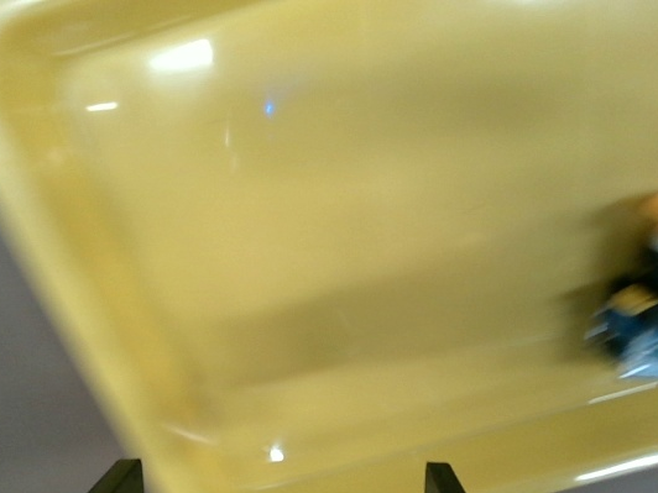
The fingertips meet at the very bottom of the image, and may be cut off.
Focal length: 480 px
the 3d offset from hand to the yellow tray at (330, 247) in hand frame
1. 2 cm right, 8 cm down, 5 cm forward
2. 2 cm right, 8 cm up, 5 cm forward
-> 2
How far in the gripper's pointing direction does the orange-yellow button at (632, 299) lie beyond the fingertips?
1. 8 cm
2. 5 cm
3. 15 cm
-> 2
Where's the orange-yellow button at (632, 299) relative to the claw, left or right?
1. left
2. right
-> 2
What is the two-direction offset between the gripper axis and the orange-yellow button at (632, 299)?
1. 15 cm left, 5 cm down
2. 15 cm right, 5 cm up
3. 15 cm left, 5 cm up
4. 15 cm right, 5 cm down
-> 2
